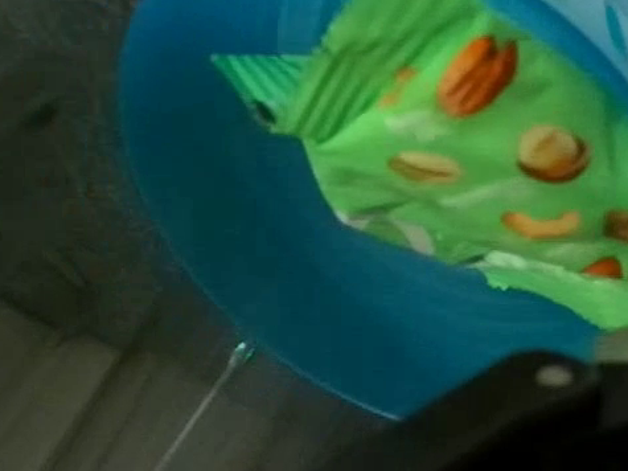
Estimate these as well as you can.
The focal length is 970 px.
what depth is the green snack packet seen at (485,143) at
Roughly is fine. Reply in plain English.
170 millimetres.

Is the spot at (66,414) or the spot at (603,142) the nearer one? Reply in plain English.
The closer one is the spot at (603,142).

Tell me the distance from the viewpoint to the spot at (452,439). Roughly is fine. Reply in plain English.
106 millimetres, roughly.

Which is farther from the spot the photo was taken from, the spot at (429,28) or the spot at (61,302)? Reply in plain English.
The spot at (61,302).

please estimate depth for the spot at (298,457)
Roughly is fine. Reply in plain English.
Somewhere near 331 millimetres.

